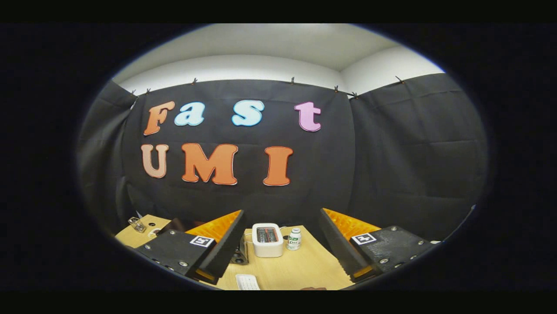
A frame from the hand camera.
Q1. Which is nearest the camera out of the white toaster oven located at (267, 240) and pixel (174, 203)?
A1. white toaster oven located at (267, 240)

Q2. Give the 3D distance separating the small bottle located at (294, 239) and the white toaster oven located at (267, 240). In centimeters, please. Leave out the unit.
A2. 13.1

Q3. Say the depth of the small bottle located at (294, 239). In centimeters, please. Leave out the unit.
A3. 58.2

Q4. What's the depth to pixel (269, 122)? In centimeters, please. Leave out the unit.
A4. 91.8

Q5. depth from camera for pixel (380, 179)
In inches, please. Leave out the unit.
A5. 34.5

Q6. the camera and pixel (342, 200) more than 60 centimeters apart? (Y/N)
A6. Y

